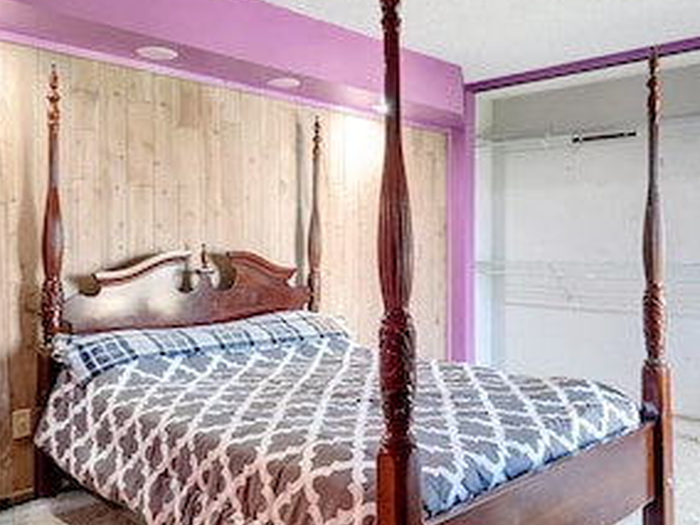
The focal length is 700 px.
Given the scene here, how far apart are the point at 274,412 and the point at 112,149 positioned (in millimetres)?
1746

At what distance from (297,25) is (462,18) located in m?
0.86

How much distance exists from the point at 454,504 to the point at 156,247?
7.61ft

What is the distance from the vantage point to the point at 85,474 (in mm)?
2788

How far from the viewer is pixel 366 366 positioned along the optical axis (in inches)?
129

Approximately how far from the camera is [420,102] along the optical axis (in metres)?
4.39

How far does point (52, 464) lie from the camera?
325 cm

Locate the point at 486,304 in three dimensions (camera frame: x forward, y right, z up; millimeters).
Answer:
(5511, 1100, -328)

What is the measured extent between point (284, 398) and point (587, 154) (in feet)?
10.6

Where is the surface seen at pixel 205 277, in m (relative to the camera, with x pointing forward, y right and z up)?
(3.70, -0.73, -0.07)

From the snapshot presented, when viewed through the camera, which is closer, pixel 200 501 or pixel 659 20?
pixel 200 501

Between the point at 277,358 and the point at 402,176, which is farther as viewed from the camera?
the point at 277,358

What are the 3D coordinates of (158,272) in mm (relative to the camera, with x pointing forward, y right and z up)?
(3530, -916, -45)

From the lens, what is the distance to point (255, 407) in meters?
2.46

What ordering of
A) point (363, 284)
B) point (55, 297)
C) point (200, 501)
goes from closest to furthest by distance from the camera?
point (200, 501) < point (55, 297) < point (363, 284)

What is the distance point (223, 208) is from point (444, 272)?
73.7 inches

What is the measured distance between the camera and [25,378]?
3273 millimetres

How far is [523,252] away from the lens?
5304mm

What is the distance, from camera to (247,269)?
3.88 meters

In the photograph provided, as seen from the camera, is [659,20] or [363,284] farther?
[363,284]

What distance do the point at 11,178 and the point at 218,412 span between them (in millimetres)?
1562

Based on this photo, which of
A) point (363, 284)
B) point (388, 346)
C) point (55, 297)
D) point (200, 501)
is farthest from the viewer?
point (363, 284)

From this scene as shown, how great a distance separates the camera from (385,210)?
1673 millimetres
